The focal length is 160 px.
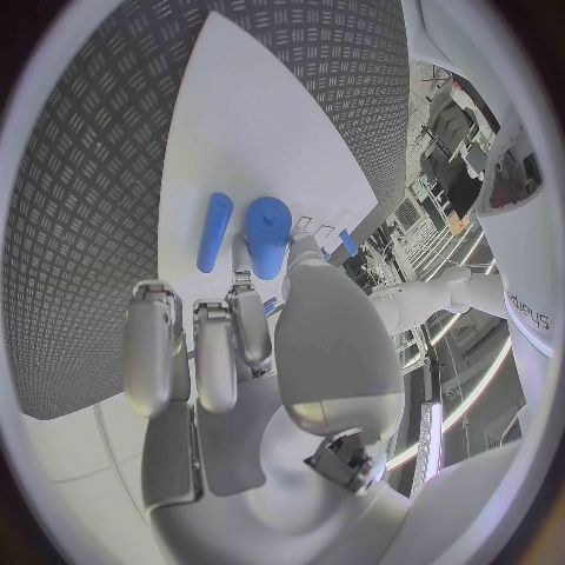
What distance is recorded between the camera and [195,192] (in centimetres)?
8.1

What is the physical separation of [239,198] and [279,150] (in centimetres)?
3.8

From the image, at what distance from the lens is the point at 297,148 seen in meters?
0.097

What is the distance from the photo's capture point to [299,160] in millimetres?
107

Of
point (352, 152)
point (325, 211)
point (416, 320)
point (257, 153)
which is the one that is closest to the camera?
point (257, 153)

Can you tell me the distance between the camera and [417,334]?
893mm

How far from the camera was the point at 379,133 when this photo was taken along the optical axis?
127mm

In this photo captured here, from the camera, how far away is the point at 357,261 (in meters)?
1.667

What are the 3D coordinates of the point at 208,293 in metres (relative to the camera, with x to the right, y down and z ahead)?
(-0.079, 0.011, 0.173)

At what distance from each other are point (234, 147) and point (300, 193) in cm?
7.7

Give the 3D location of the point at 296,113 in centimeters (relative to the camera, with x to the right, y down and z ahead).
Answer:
(1.1, -8.2, 7.6)

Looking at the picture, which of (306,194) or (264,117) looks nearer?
(264,117)

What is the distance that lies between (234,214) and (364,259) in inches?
72.57

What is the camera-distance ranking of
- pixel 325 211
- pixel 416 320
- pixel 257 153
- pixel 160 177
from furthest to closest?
pixel 416 320 > pixel 325 211 > pixel 257 153 > pixel 160 177

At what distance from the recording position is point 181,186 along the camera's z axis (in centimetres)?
7.3

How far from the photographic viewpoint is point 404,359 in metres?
1.882

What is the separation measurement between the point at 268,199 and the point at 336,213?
0.134m

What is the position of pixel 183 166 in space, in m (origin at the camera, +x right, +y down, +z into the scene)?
(-0.049, -0.048, 0.066)

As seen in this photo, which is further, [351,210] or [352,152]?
[351,210]

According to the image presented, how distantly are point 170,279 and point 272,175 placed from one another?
110mm

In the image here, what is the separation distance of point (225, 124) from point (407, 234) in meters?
2.837

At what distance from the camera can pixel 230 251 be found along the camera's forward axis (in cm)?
14.2

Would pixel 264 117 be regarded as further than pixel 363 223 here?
No
